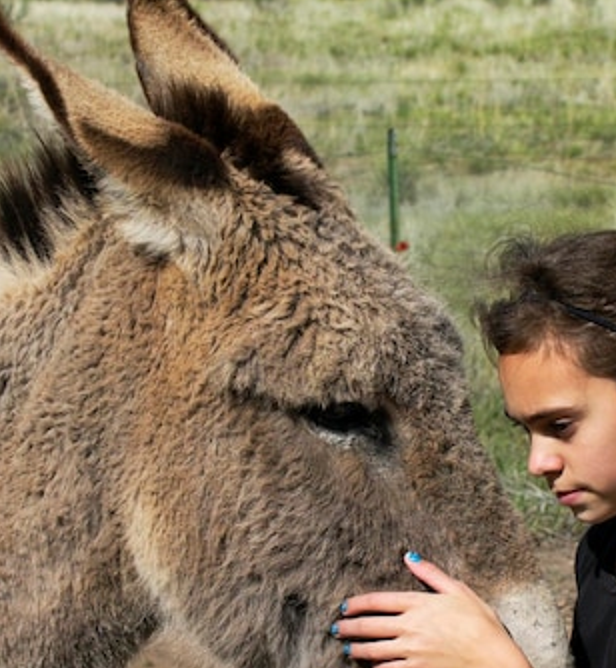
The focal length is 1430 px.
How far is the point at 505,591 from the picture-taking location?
9.02 ft

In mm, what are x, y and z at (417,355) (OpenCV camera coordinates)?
(215, 41, 2811)

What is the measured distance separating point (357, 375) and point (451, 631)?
52 centimetres

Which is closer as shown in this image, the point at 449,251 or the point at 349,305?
the point at 349,305

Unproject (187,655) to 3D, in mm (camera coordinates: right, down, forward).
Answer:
(-258, 684, 3040)

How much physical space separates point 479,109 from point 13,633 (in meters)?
17.5

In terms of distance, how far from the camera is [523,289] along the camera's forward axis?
2824mm

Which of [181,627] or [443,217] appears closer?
[181,627]

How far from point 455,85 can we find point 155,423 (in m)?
19.7

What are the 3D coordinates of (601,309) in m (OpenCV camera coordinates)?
(0.56, -0.05, 2.71)

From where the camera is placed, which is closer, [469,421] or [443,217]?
[469,421]

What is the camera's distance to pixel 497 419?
8.06m

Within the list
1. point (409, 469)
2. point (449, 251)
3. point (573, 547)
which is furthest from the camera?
point (449, 251)

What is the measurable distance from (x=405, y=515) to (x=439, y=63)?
2219 cm

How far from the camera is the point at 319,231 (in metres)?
2.93

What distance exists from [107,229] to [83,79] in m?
0.33

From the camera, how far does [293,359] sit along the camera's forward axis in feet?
9.14

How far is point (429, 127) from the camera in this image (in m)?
18.2

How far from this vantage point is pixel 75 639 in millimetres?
2903

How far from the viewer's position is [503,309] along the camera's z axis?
9.21 feet

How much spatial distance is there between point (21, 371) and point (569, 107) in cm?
1739

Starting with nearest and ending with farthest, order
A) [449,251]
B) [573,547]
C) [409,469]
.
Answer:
[409,469], [573,547], [449,251]

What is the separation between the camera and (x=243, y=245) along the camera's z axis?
2.86 meters
